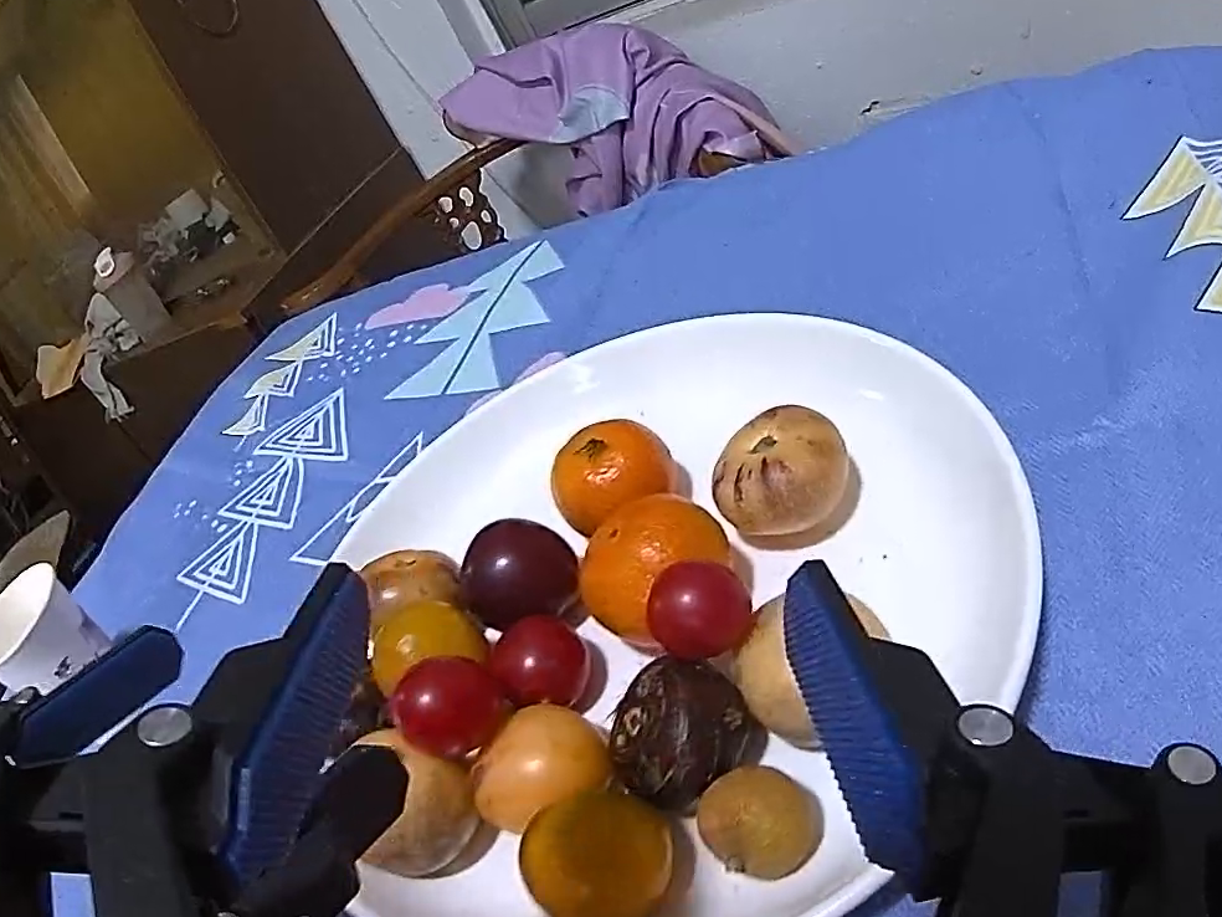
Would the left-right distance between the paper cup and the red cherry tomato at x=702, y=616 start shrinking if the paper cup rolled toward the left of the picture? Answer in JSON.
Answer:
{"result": "no"}
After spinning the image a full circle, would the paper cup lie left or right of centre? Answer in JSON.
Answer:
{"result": "left"}
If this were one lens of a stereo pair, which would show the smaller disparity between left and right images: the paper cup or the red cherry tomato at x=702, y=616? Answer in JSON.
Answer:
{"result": "the paper cup"}
